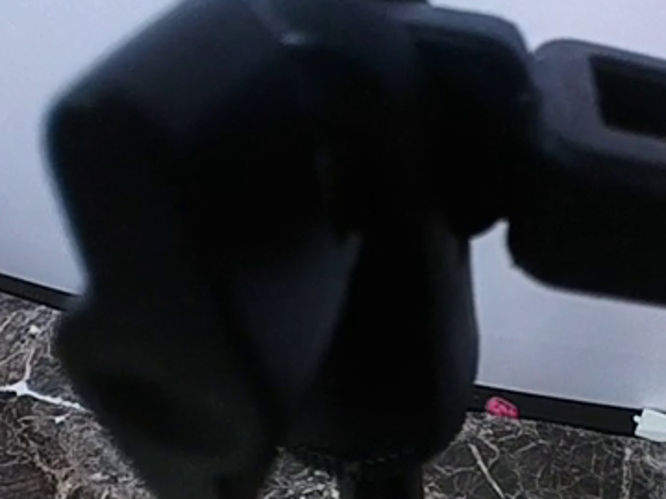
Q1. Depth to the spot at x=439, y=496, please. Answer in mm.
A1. Approximately 337 millimeters

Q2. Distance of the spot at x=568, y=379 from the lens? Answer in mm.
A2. Approximately 376 millimeters

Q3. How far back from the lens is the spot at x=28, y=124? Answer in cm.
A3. Approximately 44.6 centimeters

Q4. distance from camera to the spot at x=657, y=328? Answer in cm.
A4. Approximately 32.8 centimeters

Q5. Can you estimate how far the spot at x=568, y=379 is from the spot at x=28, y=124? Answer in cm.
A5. Approximately 42.9 centimeters

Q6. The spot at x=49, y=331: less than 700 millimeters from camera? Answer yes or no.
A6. Yes

